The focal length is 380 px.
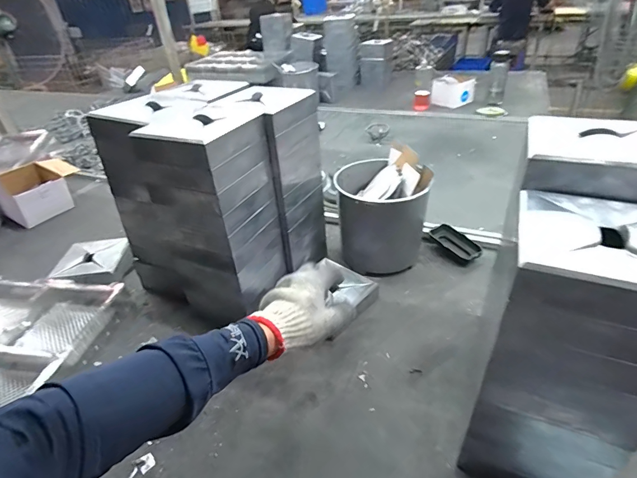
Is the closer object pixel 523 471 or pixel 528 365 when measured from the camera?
pixel 528 365

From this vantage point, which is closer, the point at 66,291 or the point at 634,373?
the point at 634,373

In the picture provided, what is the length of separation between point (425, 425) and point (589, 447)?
0.629 ft

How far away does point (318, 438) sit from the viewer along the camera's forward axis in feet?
1.596

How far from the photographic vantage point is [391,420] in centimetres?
50.2

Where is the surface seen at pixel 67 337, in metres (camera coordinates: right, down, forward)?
(-0.435, 0.171, 0.651)

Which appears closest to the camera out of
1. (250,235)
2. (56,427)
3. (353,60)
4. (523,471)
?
(56,427)

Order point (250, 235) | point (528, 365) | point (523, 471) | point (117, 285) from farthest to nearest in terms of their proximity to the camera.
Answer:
point (117, 285), point (250, 235), point (523, 471), point (528, 365)

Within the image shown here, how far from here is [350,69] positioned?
73.90 inches

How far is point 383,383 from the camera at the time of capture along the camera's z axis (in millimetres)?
549

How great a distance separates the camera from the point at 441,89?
62.15 inches

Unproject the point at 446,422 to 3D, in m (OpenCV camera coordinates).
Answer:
(0.168, 0.241, 0.495)

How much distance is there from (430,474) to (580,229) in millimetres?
328

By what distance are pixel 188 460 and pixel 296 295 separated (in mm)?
252

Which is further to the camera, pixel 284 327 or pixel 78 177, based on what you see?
pixel 78 177

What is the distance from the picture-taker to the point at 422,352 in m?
0.589

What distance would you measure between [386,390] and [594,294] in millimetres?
340

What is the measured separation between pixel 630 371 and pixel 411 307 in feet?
1.285

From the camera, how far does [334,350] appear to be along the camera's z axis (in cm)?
60.6

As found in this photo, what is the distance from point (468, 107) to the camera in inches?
61.38

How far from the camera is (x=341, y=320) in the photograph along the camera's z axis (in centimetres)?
48.1

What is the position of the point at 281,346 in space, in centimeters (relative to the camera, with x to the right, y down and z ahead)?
(-4.2, 12.1, 42.3)

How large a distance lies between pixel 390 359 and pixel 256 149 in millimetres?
378
